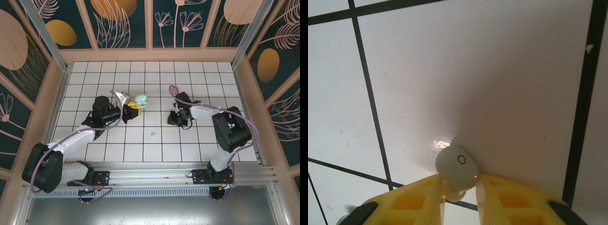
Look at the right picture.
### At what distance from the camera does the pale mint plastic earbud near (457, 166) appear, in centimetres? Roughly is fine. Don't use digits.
Nine centimetres

